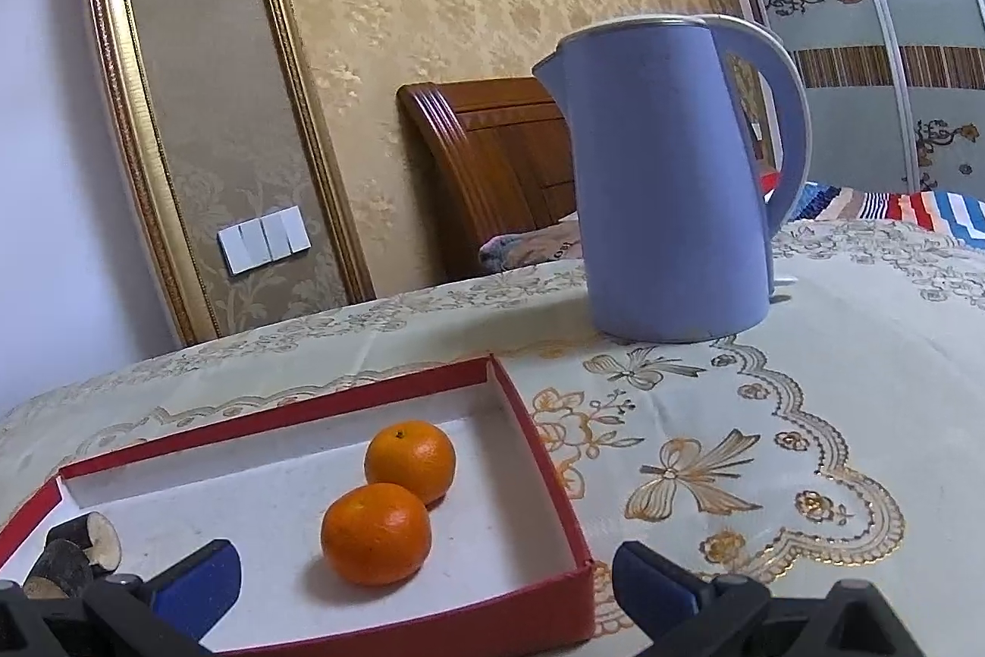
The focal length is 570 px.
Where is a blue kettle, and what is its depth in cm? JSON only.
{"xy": [679, 225], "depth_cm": 33.9}
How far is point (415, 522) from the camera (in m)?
0.21
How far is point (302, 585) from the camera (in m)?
0.23
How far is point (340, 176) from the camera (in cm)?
108.0
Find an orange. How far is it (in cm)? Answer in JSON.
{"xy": [376, 537], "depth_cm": 20.8}
